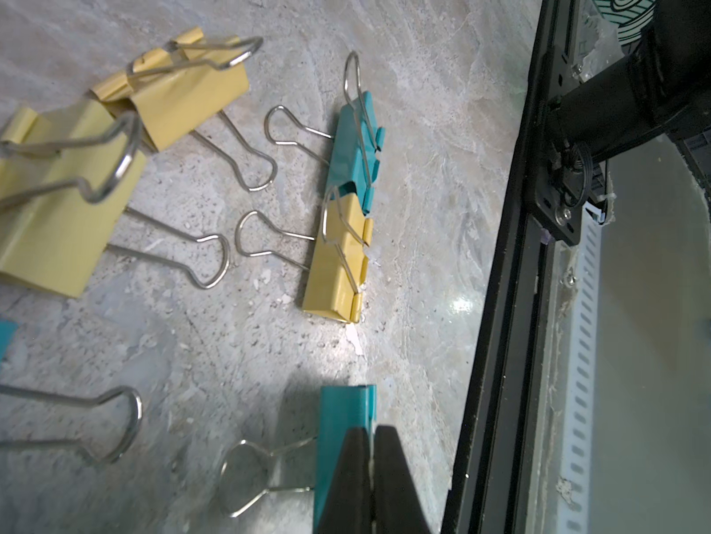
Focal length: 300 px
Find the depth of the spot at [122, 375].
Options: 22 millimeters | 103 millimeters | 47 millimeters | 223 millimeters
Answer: 103 millimeters
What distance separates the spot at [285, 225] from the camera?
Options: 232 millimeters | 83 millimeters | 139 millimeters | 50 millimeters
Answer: 139 millimeters
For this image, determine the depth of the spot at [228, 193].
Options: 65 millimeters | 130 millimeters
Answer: 130 millimeters
